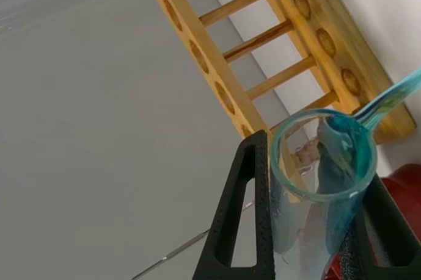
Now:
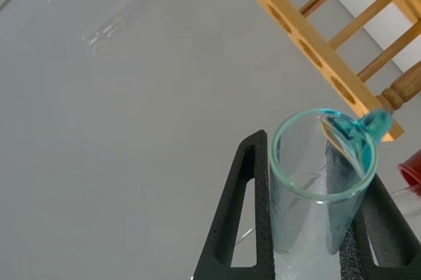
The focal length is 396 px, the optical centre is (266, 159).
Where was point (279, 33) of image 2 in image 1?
[193, 77]
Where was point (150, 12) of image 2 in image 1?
[54, 25]
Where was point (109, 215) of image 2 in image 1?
out of view
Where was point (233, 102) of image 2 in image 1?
[131, 138]
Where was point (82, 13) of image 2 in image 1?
out of view
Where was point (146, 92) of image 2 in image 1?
[30, 109]
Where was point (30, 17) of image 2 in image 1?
out of view
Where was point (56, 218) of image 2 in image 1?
out of view
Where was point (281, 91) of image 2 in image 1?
[185, 136]
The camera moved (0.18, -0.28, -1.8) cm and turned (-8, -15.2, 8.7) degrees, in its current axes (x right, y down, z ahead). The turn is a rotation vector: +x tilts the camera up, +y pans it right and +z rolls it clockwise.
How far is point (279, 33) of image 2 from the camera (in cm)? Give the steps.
In image 1: (193, 77)
Lens distortion: small
Without the rotation = (193, 77) rotated by (8, 15.2, -8.7) degrees = (282, 24)
Parallax in y = 24 − 33 = -9 px, too small to triangulate
Estimated depth ≈ 44.3 cm
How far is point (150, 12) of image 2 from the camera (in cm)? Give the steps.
In image 1: (54, 25)
Lens distortion: small
Without the rotation = (54, 25) rotated by (8, 15.2, -8.7) degrees = (148, 3)
Parallax in y = 3 − 12 = -9 px, too small to triangulate
Estimated depth ≈ 45.8 cm
